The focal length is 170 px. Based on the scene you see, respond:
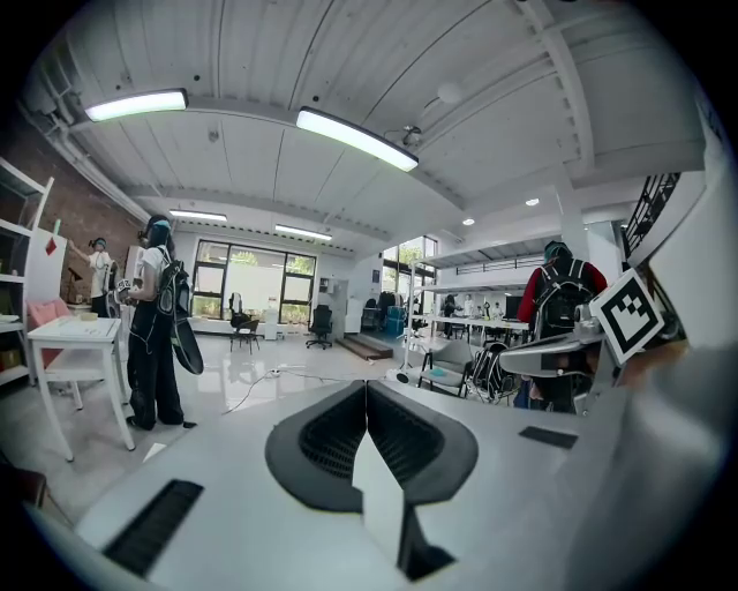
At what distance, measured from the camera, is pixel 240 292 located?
13.567 feet

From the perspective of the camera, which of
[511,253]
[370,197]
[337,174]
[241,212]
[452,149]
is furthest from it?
[241,212]

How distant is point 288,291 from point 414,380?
160.41 inches

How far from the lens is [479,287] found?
2.024 m

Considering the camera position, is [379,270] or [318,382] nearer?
[318,382]

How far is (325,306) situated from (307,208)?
8.477 ft

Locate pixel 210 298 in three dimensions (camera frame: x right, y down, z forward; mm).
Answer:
(-4174, 52, 3765)

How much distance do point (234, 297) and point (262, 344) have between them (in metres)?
1.338

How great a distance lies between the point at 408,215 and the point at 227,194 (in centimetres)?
338.7

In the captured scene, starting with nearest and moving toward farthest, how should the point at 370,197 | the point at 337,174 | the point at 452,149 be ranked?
the point at 452,149 → the point at 337,174 → the point at 370,197

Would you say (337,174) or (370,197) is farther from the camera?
(370,197)

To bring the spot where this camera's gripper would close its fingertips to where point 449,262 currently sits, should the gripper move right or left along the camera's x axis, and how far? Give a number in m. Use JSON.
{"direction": "right", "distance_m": 1.250}

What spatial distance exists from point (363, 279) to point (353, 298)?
702 mm

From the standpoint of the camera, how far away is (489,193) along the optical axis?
81.54 inches

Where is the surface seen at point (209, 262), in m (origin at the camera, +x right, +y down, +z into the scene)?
(-4.239, -0.918, 3.736)

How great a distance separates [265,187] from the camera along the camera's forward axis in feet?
7.761

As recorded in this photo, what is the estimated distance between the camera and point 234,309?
3.585m

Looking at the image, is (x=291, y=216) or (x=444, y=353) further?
(x=291, y=216)

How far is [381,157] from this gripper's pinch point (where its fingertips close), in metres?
1.931

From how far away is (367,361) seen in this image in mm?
3411

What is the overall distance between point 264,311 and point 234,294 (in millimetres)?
982

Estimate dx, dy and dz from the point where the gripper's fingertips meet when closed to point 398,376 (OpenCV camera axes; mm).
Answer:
(420, 1007, 2041)

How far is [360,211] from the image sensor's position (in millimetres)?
3187

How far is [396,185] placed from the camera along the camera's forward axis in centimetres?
229.2

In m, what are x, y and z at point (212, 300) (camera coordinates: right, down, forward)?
(-4.115, 0.115, 3.797)

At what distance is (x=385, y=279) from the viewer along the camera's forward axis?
579.8cm

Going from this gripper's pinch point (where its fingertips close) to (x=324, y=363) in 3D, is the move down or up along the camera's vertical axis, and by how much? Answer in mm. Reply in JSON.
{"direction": "down", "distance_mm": 1205}
